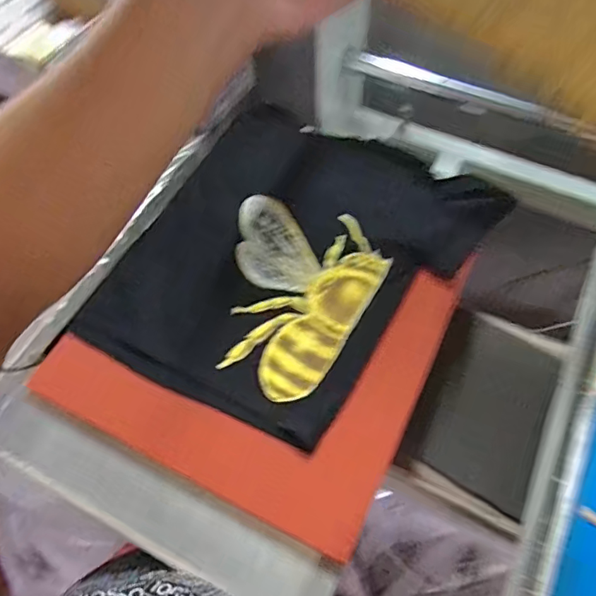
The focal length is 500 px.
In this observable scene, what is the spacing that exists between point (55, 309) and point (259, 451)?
432 mm

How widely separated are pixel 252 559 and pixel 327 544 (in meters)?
0.078

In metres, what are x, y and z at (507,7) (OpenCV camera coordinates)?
(0.087, -0.120, 0.209)

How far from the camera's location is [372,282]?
0.626 meters

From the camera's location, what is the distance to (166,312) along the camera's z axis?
602mm

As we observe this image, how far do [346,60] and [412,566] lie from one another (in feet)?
2.929

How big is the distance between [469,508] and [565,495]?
0.632ft

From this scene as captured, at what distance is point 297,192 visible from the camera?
2.285ft

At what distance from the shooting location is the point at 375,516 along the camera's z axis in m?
1.002

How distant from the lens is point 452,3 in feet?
0.686

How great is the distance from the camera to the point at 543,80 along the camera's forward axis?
0.699ft

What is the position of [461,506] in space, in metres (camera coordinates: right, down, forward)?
(0.191, 0.242, 0.587)

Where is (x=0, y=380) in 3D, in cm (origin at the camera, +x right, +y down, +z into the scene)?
(-42.6, 11.8, 72.3)

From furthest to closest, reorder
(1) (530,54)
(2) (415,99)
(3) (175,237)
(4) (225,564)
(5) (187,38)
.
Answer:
(2) (415,99) > (3) (175,237) > (4) (225,564) > (5) (187,38) > (1) (530,54)

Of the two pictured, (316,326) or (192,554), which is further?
(316,326)

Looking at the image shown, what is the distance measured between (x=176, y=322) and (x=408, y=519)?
654 mm

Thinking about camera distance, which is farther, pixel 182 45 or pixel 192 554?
pixel 192 554

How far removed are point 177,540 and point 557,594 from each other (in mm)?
355

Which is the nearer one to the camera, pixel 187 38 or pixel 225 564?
pixel 187 38

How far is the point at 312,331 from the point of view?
1.956 ft

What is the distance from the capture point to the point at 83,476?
55.1 cm

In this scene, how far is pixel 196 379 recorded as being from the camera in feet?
1.863

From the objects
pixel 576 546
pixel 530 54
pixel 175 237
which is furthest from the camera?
pixel 175 237
